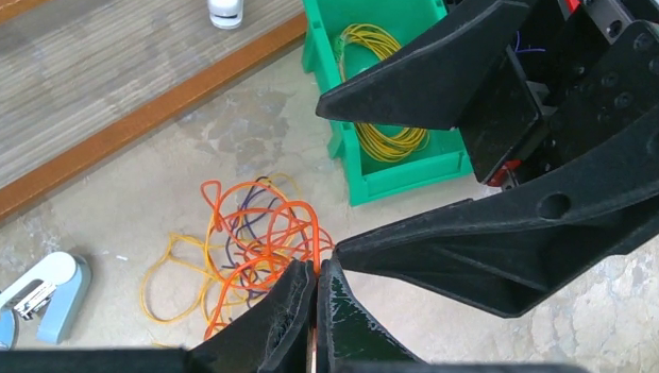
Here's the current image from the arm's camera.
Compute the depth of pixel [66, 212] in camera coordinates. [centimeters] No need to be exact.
39 cm.
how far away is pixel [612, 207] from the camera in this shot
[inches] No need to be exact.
5 in.
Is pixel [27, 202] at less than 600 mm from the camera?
Yes.
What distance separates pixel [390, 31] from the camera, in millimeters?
462 mm.
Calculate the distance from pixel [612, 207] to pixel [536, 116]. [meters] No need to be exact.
0.07 m.
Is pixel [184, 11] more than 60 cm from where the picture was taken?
No.
